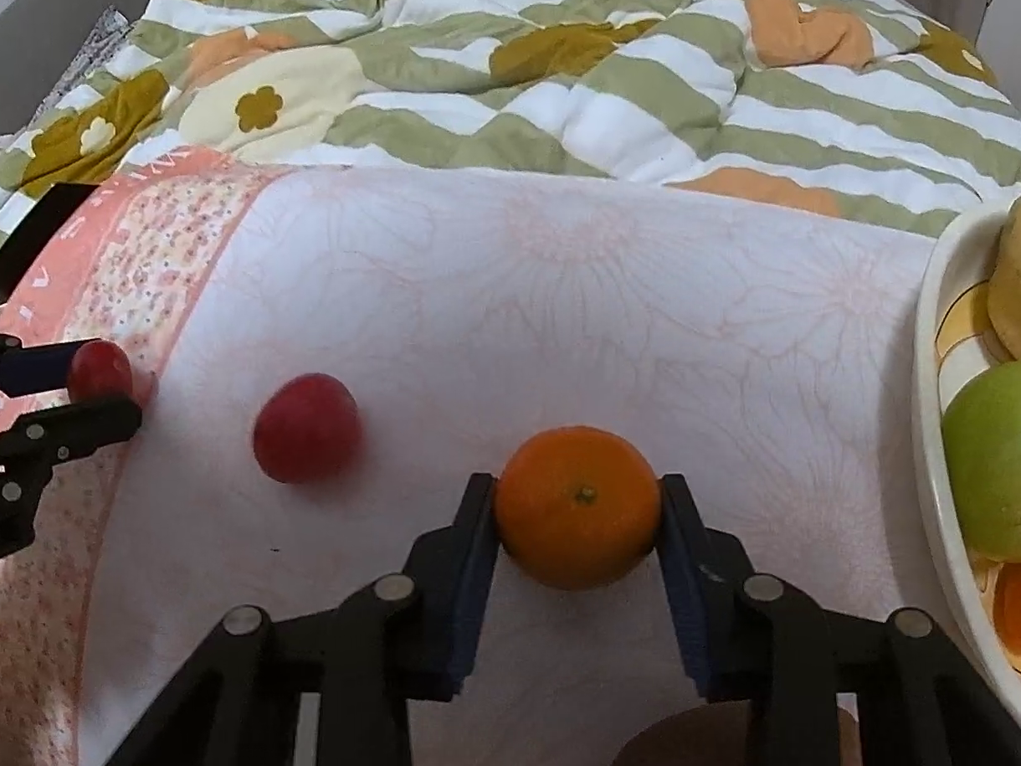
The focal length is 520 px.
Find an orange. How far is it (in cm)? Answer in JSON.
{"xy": [578, 496], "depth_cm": 9.9}
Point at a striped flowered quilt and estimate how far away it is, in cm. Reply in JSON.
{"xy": [531, 38], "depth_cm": 51.9}
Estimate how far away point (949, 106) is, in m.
0.492
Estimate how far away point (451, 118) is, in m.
0.492
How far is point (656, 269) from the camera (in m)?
0.168
